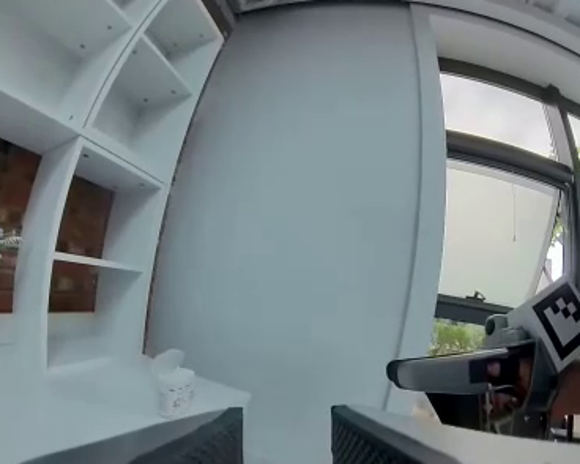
Q: what depth is the point at (x=338, y=163) at
I need it in inches.
A: around 37.1in
Q: Between the point at (x=303, y=183) and the point at (x=338, y=163), how far is it? I need it in inches.
A: around 6.2in
Q: Guess how far the point at (x=112, y=355) is from the lens. I need it in inches.
A: around 19.1in
Q: Is it more than 70in from the camera to the point at (x=303, y=183)? Yes or no?
A: no
Q: Length of the straight line joining the point at (x=178, y=336) and the point at (x=112, y=355)? I need it in inches.
A: around 16.8in
Q: Is the point at (x=191, y=190) or is the point at (x=249, y=321) the farther one from the camera?
A: the point at (x=191, y=190)
Q: Find the distance between the point at (x=178, y=336) and the camera. I need it in inches.
A: around 35.2in
